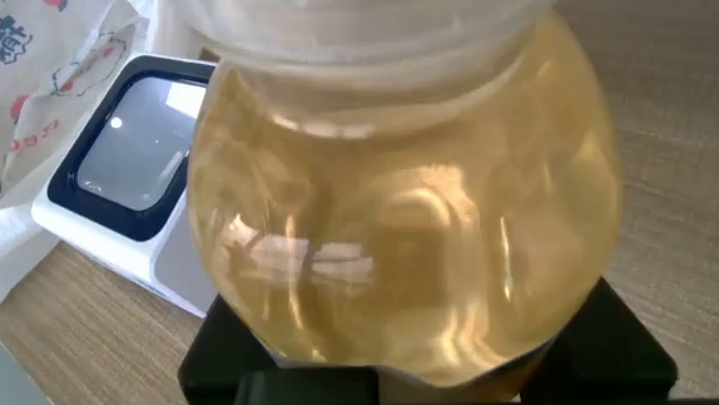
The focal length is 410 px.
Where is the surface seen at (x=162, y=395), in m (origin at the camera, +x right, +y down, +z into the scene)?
(-0.093, 0.091, 0.194)

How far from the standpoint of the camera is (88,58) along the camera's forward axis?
0.357 metres

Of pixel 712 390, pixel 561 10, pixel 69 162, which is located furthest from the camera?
pixel 561 10

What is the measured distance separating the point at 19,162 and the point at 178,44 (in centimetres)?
16.0

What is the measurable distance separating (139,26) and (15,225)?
22.3 cm

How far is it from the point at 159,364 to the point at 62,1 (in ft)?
1.095

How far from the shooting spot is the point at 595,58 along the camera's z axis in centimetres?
23.3

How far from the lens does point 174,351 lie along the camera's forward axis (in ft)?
0.669

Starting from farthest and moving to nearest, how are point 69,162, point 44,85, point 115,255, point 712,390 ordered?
1. point 44,85
2. point 69,162
3. point 115,255
4. point 712,390

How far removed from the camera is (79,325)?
226 millimetres

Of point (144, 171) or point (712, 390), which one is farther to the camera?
point (144, 171)

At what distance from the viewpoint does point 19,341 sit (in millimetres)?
232

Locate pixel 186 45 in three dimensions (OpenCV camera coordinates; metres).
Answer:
(-0.123, -0.111, 0.289)

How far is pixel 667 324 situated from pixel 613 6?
0.642ft

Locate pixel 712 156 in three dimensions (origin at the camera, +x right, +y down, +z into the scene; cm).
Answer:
(16.1, -2.1, 18.6)

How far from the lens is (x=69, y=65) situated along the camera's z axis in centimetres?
35.1

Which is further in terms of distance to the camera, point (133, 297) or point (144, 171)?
point (133, 297)

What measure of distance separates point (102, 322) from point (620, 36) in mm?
334

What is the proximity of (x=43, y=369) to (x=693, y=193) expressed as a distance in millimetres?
331

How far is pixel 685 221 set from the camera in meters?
0.175

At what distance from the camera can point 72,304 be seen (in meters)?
0.235

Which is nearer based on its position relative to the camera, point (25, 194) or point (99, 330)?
point (99, 330)

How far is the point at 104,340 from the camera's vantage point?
217 mm
